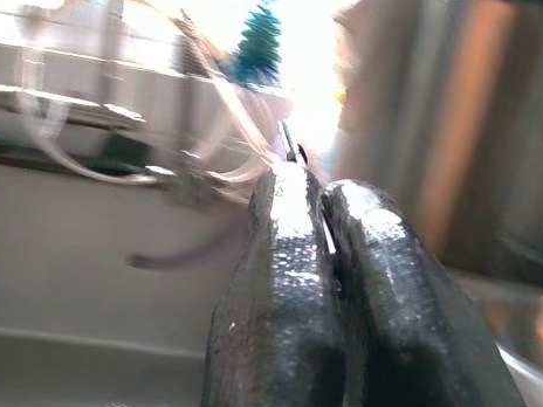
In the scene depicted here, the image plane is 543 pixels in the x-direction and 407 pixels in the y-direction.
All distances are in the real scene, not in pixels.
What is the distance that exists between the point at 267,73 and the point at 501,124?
0.209 meters

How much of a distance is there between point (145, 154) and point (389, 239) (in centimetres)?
54.7

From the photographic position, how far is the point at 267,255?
0.214 ft

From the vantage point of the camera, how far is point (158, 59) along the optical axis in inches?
22.33

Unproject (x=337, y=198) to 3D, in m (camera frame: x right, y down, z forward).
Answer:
(0.012, -0.001, 0.084)

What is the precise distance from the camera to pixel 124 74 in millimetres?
553

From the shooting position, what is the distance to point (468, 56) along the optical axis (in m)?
0.386

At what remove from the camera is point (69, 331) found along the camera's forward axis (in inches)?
23.21

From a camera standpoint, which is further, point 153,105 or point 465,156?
point 153,105

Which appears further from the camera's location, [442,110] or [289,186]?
[442,110]

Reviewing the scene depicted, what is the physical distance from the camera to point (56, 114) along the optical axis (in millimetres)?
505

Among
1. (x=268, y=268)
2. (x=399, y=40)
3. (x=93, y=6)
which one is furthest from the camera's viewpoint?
(x=93, y=6)

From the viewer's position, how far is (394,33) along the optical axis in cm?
46.2

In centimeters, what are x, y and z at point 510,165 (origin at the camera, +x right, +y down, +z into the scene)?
(20.0, -3.2, 40.0)

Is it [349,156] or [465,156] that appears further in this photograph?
[349,156]

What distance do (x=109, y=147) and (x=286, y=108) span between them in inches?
8.96

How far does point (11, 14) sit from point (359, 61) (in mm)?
472

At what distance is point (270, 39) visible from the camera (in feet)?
1.465

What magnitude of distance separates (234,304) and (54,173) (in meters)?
0.537

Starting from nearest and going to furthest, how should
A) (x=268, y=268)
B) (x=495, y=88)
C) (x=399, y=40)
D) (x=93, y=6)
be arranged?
1. (x=268, y=268)
2. (x=495, y=88)
3. (x=399, y=40)
4. (x=93, y=6)

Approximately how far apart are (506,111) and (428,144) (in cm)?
6.5

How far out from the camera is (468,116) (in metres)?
0.392

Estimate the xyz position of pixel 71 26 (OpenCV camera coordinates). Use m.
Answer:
(-0.244, -0.217, 0.550)
